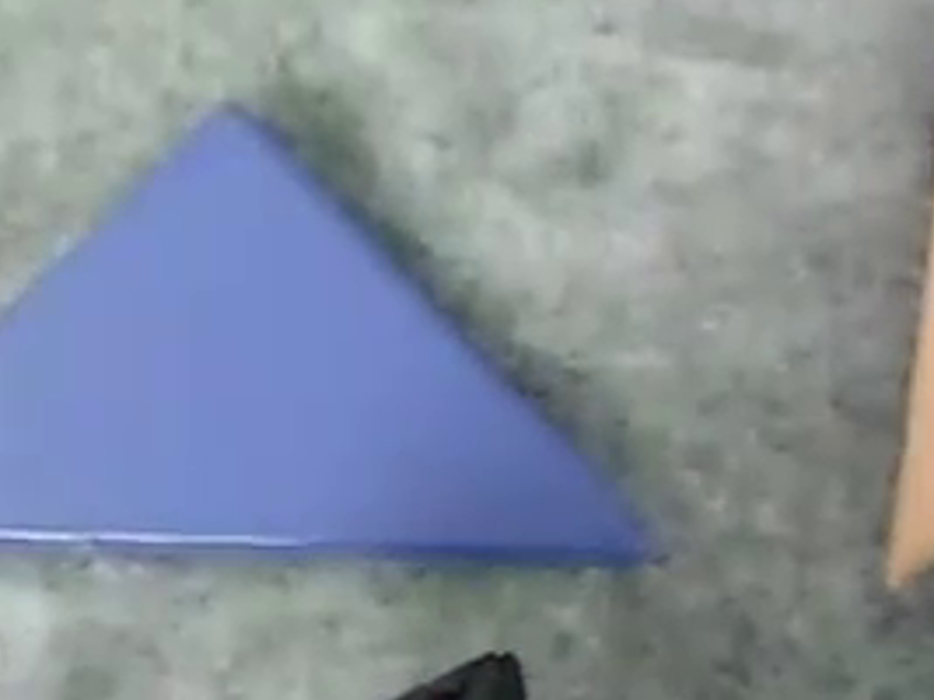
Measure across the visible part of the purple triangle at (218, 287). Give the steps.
Actual size ≈ 3.3 cm
Opposite edges: (213, 546), (222, 112)
Size in the image = √((222 - 213)² + (546 - 112)²) = 434 px
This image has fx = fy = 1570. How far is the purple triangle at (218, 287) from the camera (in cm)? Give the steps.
Distance from the camera = focal length · actual size / size in the image = 1570 · 3.3 / 434 = 11.9 cm
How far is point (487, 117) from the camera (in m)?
0.124
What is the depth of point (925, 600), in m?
0.127
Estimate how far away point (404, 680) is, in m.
0.126
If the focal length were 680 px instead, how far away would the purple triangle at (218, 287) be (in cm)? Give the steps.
Distance from the camera = focal length · actual size / size in the image = 680 · 3.3 / 434 = 5.2 cm
